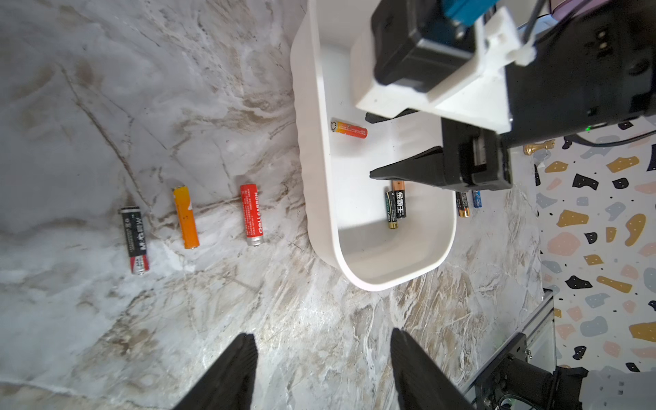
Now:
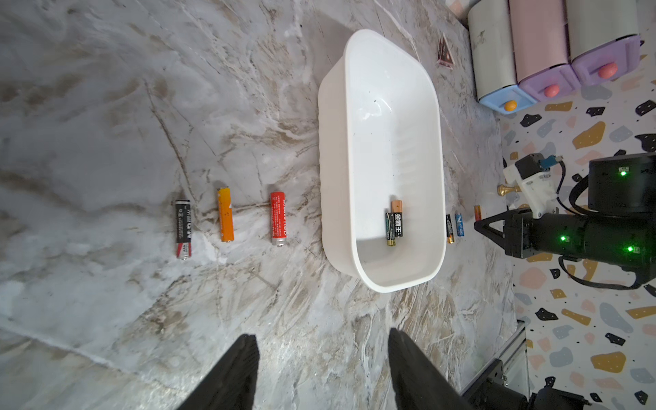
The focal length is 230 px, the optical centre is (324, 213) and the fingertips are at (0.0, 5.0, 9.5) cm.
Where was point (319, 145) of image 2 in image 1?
[296, 121]
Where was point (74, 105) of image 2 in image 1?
out of view
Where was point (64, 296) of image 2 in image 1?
[5, 329]
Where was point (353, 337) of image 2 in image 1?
[353, 330]
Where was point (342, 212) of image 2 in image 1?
[323, 202]
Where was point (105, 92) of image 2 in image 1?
[11, 87]
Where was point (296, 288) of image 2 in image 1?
[282, 288]
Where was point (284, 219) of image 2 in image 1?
[258, 215]
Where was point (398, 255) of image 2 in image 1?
[401, 240]
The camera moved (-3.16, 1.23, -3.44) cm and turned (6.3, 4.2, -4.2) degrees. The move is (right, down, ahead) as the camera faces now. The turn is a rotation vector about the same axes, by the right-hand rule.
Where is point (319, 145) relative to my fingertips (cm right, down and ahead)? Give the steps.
In image 1: (296, 121)
Lens distortion: small
Corrected for the turn = (296, 121) rotated by (-6.3, -4.2, 4.2) degrees = (286, 146)
Shift in x = 286 - 319 = -33 px
Pixels from centre = 286 - 324 = -38 px
Depth = (focal length · move right - pixels from centre · move ahead) / shift = (230 · (-3.16) - (-38) · (-3.44)) / (-33) = (-726.8 - 130.72) / (-33) = -857.52 / (-33) = 26.0 cm
Right of the camera ≈ -0.5 cm
Down from the camera ≈ -7.2 cm
From the fingertips = (right, down, depth) - fingertips = (-0.5, -7.2, 26.0) - (0.0, 5.0, 9.5) = (-0.5, -12.2, 16.5) cm
Would closing now pinch that exact spot? no
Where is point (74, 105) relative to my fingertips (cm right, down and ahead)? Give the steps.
In image 1: out of view, so can't triangulate
Estimated depth ≈ 15.2 cm
Right of the camera ≈ -16.4 cm
Down from the camera ≈ -6.7 cm
From the fingertips = (right, down, depth) - fingertips = (-16.4, -6.7, 15.2) - (0.0, 5.0, 9.5) = (-16.4, -11.7, 5.7) cm
Would closing now pinch that exact spot? no
